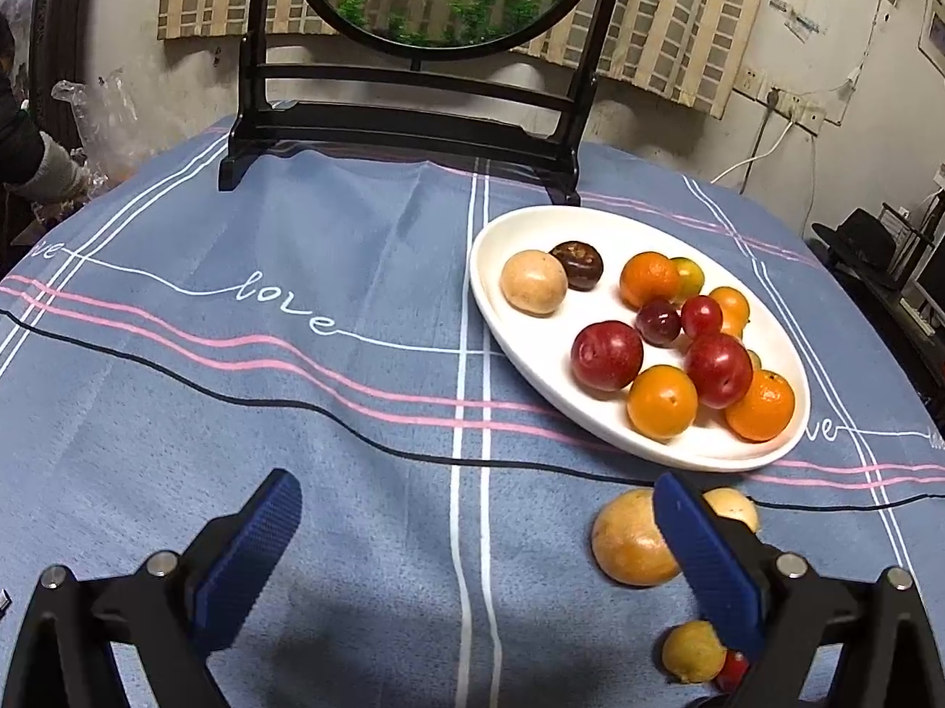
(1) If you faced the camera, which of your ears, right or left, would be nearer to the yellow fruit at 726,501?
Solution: left
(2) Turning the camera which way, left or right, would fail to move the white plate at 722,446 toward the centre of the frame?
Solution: left
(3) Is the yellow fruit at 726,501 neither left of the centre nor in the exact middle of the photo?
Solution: yes
